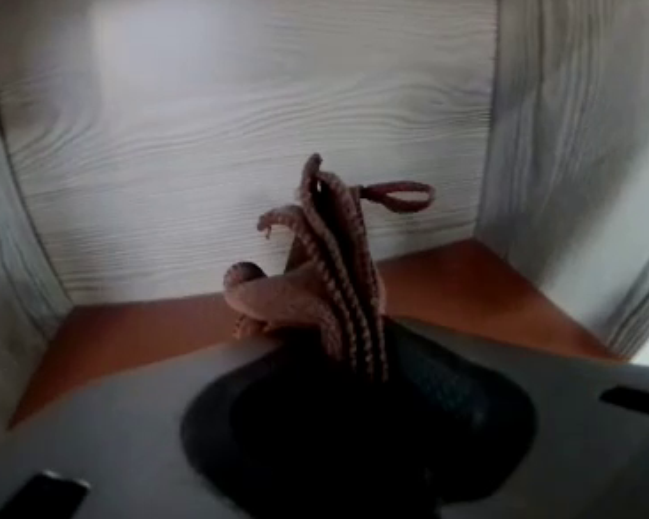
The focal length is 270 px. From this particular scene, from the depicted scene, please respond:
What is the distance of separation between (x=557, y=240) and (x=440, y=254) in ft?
0.253

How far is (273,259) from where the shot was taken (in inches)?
6.54

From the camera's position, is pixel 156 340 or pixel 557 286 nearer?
pixel 557 286

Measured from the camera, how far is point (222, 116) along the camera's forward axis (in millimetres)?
114

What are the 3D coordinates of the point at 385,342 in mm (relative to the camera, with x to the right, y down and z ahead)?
(22, 32, 101)

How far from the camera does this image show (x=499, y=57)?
10.9 centimetres

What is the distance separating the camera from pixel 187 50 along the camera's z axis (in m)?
0.093

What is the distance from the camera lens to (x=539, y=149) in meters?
0.109

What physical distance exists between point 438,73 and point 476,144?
0.056 meters

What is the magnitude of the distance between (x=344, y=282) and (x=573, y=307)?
129mm

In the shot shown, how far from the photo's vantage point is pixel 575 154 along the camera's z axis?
0.293 feet

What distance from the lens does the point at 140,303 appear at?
16.6cm

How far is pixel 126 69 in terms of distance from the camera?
0.092 meters

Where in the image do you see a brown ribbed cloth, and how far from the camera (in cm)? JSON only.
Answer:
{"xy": [327, 263], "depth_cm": 9.5}

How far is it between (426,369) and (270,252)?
11.1cm

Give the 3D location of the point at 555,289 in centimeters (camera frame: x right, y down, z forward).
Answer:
(12.9, 2.5, 12.4)

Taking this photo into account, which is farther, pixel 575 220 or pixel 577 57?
pixel 575 220

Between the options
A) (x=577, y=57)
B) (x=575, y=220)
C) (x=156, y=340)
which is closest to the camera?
(x=577, y=57)
